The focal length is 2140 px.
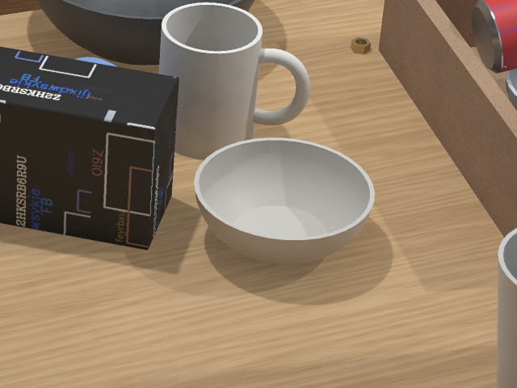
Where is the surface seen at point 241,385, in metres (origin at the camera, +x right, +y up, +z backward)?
(-0.010, -0.114, -1.279)

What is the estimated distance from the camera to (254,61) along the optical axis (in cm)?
145.2

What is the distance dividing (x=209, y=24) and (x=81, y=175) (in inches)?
7.30

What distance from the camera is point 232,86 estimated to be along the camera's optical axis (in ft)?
4.752

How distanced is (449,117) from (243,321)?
25.6cm

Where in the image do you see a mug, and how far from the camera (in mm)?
(221, 76), 1440 mm

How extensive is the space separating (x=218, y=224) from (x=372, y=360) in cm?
13.3

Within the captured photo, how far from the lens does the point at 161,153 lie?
1368mm

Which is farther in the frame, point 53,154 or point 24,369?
point 53,154

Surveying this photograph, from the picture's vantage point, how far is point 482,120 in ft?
4.725

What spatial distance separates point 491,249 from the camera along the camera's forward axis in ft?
4.640

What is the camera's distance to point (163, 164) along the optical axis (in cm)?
138.4

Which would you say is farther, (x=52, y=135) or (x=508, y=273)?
(x=52, y=135)

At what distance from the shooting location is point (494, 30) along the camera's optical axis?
147.9 centimetres

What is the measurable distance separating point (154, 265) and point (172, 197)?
0.078 m

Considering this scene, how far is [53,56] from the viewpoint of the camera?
4.569ft

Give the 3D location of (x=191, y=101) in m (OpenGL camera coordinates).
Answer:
(-0.046, 0.063, -1.453)
